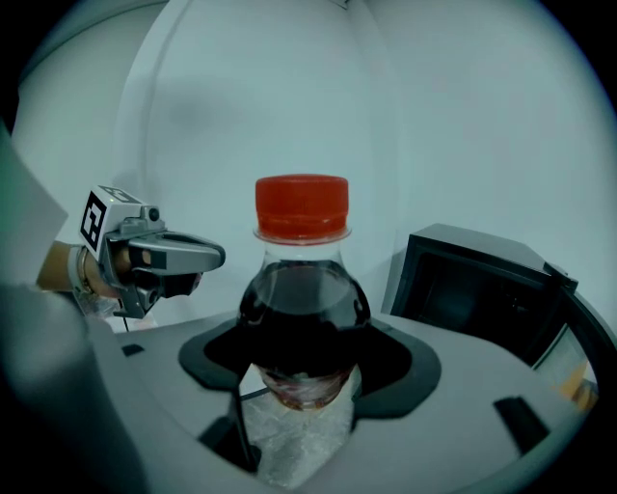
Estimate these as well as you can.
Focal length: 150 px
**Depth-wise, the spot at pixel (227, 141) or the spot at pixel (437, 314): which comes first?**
The spot at pixel (227, 141).

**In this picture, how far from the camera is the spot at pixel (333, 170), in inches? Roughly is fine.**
22 inches.

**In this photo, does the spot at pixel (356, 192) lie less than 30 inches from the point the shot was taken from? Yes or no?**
Yes.

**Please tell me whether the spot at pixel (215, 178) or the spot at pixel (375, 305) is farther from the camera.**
The spot at pixel (375, 305).

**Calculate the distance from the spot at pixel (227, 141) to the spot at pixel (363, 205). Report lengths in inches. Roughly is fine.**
24 inches.

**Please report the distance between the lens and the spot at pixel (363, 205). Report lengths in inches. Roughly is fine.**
27 inches.

